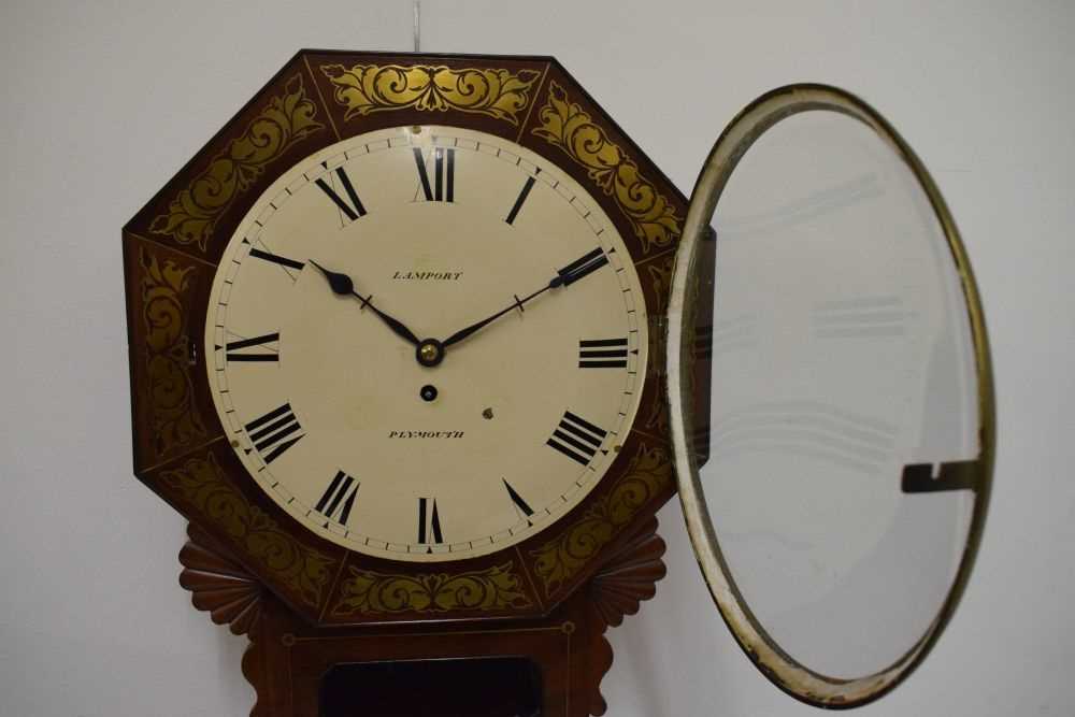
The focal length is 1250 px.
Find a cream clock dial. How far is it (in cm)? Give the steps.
Location: (425, 343)
Endpoints: (209, 311), (644, 372)
Apparent span = sqrt((644 - 209)^2 + (372 - 311)^2) = 439 px
True span ≈ 30.3 cm
Distance = focal length * true span / apparent span = 1250 * 30.3 / 439 = 86.3 cm
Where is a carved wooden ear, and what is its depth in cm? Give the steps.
Location: (220, 584)
Endpoints: (187, 527), (256, 639)
Apparent span = sqrt((256 - 187)^2 + (639 - 527)^2) = 132 px
True span ≈ 9.3 cm
Distance = focal length * true span / apparent span = 1250 * 9.3 / 132 = 88.1 cm
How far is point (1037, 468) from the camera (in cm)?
107.8
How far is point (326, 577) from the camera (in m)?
0.87
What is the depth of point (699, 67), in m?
1.05
